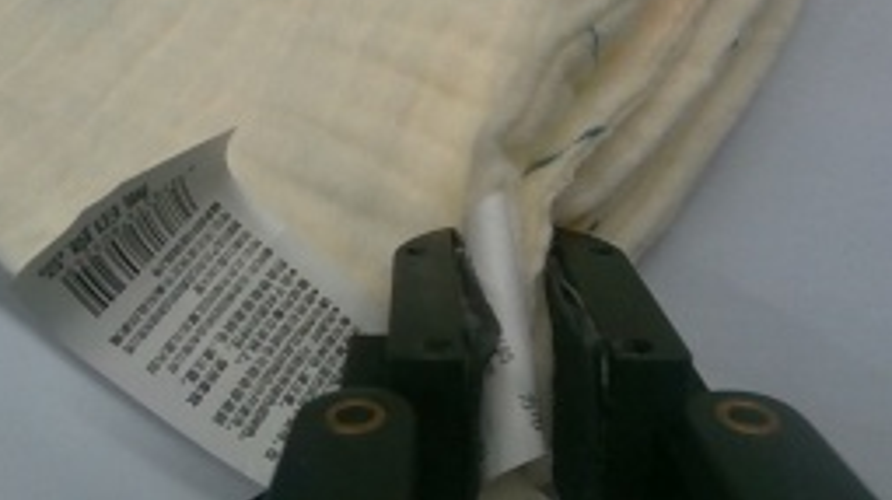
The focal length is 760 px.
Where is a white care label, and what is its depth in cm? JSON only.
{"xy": [194, 305], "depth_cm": 13.5}
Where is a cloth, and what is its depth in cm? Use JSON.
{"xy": [397, 26], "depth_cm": 16.7}
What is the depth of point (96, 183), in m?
0.160
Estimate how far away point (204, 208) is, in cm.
14.6
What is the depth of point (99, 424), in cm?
13.5
